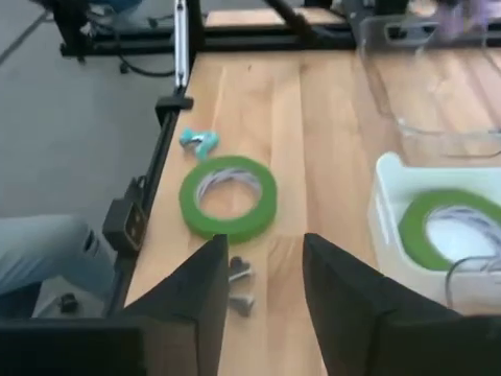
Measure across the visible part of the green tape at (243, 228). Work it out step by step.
True span ≈ 11.5 cm
Opposite edges: (180, 199), (276, 199)
Span in pixels = 276 − 180 = 96 px
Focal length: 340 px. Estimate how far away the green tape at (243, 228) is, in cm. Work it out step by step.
Depth = focal length × true span ÷ span in pixels = 340 × 11.5 ÷ 96 = 40.7 cm
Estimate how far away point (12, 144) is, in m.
1.878
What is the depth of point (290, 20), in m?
0.619
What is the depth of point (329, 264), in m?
0.081
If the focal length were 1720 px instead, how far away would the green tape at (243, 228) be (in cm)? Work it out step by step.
Depth = focal length × true span ÷ span in pixels = 1720 × 11.5 ÷ 96 = 206.0 cm
